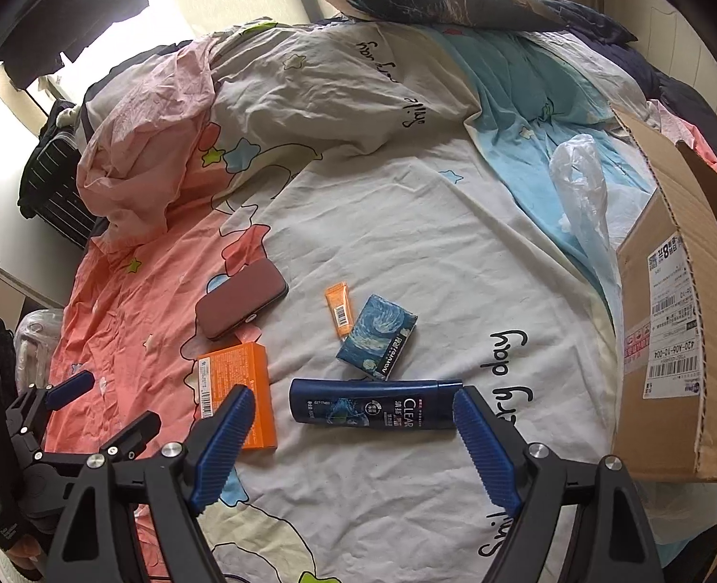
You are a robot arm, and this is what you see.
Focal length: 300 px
[INFO] the small orange tube seen at (339,309) depth estimate (centimetres): 28.0
[INFO] the maroon case seen at (240,298) distance from lens (centimetres): 30.1
[INFO] the surface at (449,126) camera range (centimetres): 35.9
[INFO] the blue starry packet seen at (379,337) depth from viewpoint (centimetres): 24.1
[INFO] estimated depth of the flat orange box seen at (237,367) (centimetres): 25.5
[INFO] real distance the flat orange box seen at (237,367) to the small orange tube seen at (339,309) (centimetres): 11.3
[INFO] camera-to-dark blue shampoo bottle seen at (376,404) distance (centimetres): 20.6
[INFO] nearest pick (the surface at (511,202), the surface at (234,263)): surface at (511,202)
